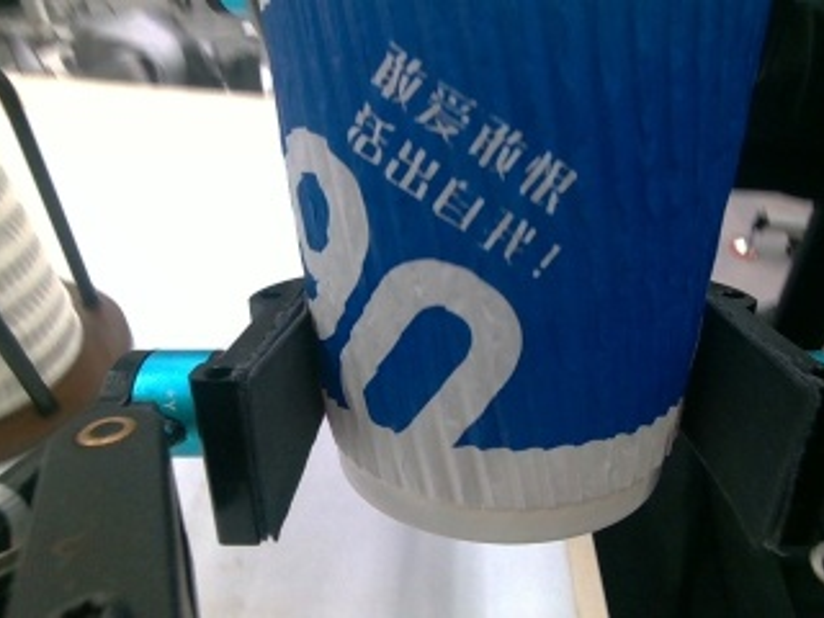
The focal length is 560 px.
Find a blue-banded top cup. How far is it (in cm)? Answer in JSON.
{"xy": [511, 130], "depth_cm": 6.0}
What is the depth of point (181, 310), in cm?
29.1
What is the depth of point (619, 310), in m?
0.07
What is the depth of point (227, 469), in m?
0.07
